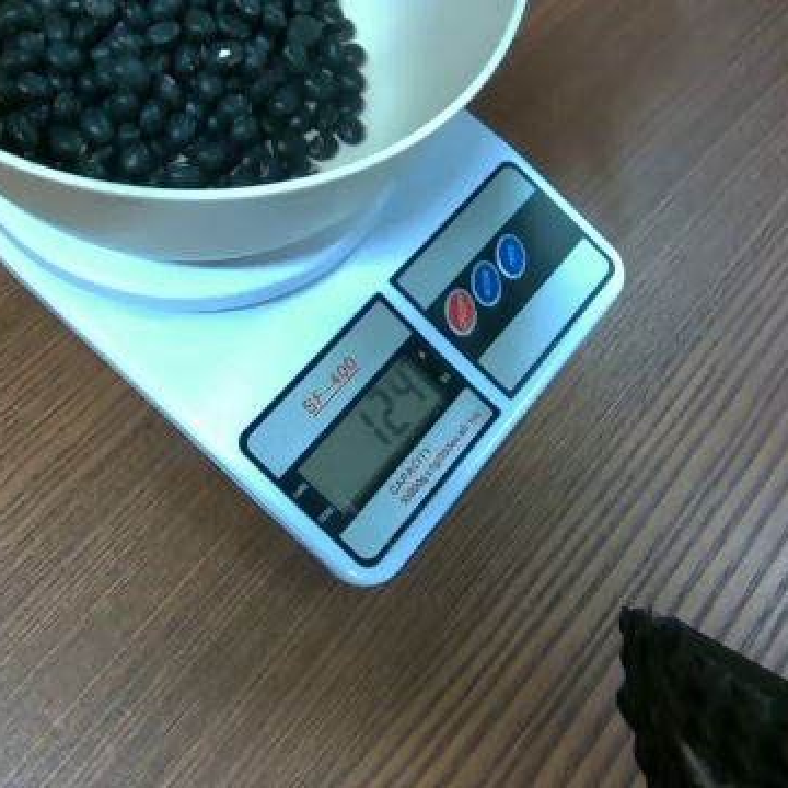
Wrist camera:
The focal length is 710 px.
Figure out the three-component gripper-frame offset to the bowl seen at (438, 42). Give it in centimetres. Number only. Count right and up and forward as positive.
[3.8, 7.4, 15.5]
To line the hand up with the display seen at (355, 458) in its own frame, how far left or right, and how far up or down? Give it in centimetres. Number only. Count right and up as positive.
[1.5, -4.1]
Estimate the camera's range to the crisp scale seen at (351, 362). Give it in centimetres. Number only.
22.3
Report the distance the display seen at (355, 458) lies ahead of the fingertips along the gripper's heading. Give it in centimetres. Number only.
11.6
